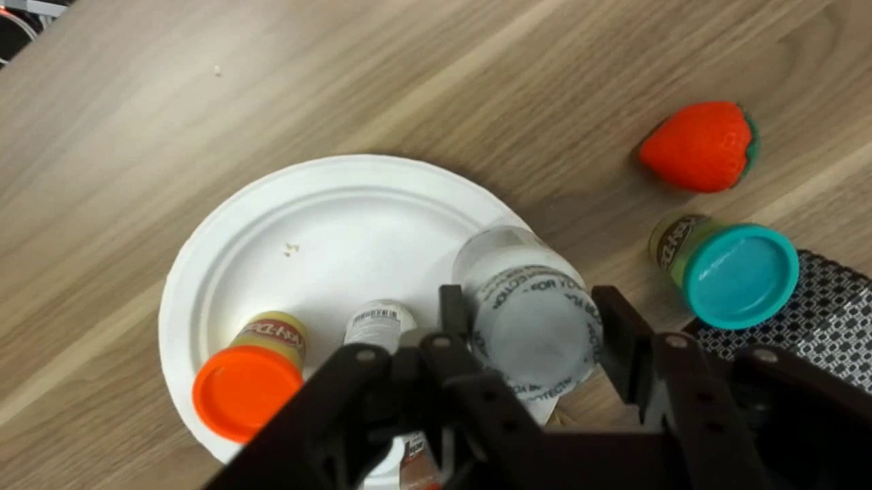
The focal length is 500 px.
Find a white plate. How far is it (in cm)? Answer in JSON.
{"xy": [337, 235], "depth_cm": 26.6}
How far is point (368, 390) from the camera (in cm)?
10.8
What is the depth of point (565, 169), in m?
0.261
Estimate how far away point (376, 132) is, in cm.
25.1
